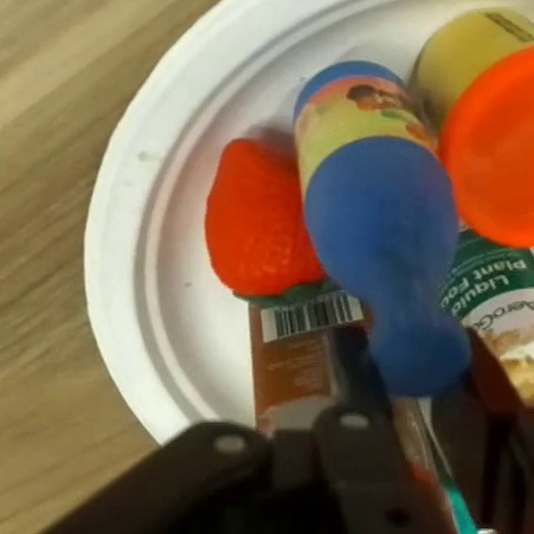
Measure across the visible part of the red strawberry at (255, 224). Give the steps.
Real size ≈ 4.7 cm
Opposite edges: (235, 140), (273, 297)
Size in pixels = √((273 − 235)² + (297 − 140)²) = 162 px
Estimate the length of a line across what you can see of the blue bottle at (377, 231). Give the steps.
Real size ≈ 3.0 cm
Opposite edges: (313, 246), (456, 213)
Size in pixels = √((456 − 313)² + (246 − 213)²) = 147 px
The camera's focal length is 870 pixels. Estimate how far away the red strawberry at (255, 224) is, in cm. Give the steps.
Depth = focal length × real size ÷ size in pixels = 870 × 4.7 ÷ 162 = 25.2 cm
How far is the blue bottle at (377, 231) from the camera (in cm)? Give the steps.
Depth = focal length × real size ÷ size in pixels = 870 × 3.0 ÷ 147 = 17.8 cm
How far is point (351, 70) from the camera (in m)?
0.233
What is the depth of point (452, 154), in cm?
20.7
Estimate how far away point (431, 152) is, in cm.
19.2
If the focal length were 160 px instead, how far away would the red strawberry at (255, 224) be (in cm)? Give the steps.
Depth = focal length × real size ÷ size in pixels = 160 × 4.7 ÷ 162 = 4.6 cm
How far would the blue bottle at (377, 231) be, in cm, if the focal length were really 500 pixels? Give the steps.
Depth = focal length × real size ÷ size in pixels = 500 × 3.0 ÷ 147 = 10.2 cm
